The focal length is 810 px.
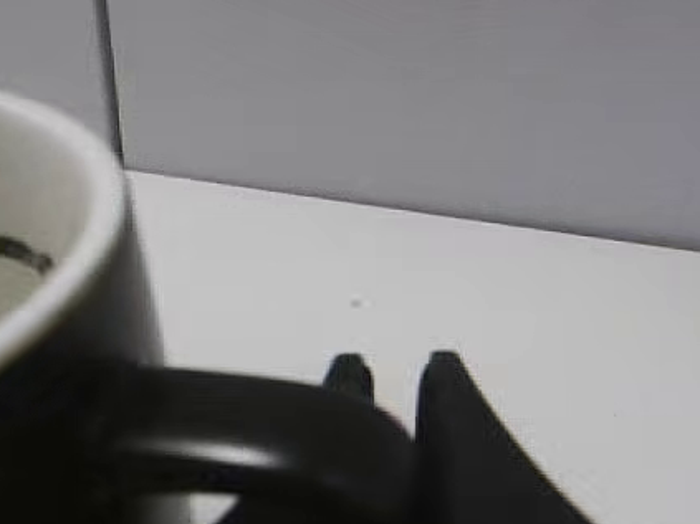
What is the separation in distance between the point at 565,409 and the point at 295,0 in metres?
0.14

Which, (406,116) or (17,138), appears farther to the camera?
(406,116)

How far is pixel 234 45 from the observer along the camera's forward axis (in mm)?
256

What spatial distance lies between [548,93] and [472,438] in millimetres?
169

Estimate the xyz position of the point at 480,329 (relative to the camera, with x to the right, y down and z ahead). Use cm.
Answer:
(3.2, 1.7, 19.8)

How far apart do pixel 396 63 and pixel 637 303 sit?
0.10 meters

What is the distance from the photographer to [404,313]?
20.3cm

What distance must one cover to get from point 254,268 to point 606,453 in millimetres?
102

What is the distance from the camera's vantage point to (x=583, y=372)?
0.19m

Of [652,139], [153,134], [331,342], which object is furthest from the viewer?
[153,134]

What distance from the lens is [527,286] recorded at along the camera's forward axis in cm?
21.5

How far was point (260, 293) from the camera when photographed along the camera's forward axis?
8.20 inches

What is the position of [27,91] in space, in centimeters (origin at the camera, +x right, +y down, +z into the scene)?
(-10.8, -5.8, 28.4)

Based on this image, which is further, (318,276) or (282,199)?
(282,199)

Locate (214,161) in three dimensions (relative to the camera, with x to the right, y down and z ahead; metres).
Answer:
(-0.046, -0.034, 0.279)

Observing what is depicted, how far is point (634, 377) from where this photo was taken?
0.18 meters

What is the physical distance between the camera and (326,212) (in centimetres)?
24.9

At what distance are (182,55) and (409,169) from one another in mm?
80

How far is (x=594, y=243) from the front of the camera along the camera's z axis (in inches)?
9.32

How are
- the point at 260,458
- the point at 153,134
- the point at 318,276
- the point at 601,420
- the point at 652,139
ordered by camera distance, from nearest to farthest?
the point at 260,458
the point at 601,420
the point at 318,276
the point at 652,139
the point at 153,134

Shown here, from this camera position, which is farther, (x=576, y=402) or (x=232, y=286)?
(x=232, y=286)

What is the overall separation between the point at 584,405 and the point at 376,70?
4.88 inches

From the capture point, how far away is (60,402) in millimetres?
72
